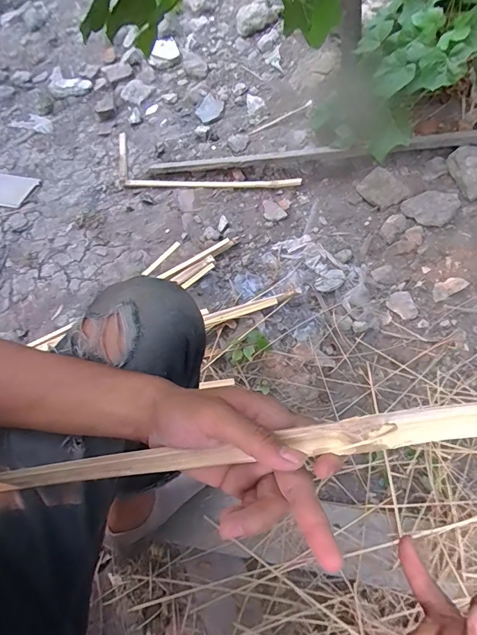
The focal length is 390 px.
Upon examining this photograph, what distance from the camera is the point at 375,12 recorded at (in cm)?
111.4

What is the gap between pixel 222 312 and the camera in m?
0.891

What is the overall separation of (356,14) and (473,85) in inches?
14.11

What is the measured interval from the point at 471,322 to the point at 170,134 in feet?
3.170

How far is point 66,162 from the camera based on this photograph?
45.79 inches

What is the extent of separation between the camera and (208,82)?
4.052ft

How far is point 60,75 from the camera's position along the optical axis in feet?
4.333

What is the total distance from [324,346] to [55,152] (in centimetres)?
99.1

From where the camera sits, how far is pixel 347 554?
65.7 centimetres

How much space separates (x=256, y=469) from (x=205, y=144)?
42.56 inches

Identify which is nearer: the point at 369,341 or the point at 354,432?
the point at 354,432

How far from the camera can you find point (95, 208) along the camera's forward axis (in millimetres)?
1092

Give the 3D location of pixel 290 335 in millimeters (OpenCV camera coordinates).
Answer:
(113, 40, 854)

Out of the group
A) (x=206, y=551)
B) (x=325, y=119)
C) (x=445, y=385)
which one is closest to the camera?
(x=206, y=551)

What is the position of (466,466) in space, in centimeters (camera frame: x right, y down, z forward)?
(41.3, 27.1, 70.9)

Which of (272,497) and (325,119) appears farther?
(325,119)

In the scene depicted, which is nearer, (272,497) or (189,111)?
(272,497)

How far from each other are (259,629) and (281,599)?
0.054 metres

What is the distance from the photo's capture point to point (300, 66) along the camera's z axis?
120.9 centimetres

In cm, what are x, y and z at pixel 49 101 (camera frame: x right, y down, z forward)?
(-61.3, -70.3, 126.8)

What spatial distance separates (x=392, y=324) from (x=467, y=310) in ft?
0.519

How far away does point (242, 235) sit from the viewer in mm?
1016

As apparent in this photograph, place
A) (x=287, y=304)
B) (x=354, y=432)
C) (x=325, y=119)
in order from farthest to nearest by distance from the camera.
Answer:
(x=325, y=119) → (x=287, y=304) → (x=354, y=432)
